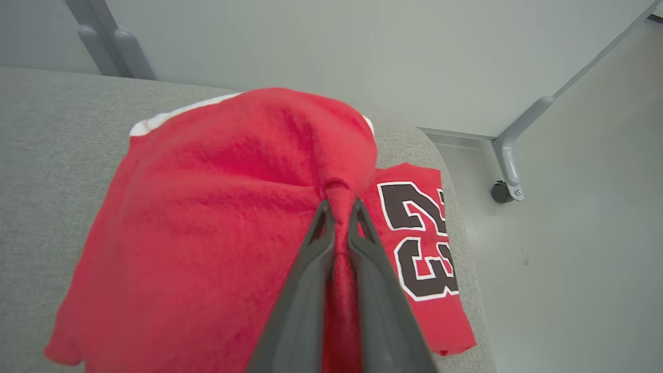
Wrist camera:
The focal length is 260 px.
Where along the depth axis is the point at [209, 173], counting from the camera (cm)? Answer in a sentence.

From the viewpoint of this photo, the point at [209, 173] is 12.5 centimetres away.

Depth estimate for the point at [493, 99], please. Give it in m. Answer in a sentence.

The camera sees the point at [493, 99] at a depth of 0.643 metres.

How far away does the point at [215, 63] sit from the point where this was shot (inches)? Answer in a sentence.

In this image, the depth of the point at [215, 63] is roughly 21.5 inches.

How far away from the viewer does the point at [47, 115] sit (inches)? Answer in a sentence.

The distance from the camera to the point at [47, 115] is 8.2 inches.

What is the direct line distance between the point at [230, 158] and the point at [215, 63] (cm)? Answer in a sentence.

The distance from the point at [230, 158] to the point at [215, 63] is 53.0 centimetres.

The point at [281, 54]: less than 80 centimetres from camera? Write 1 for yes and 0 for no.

1

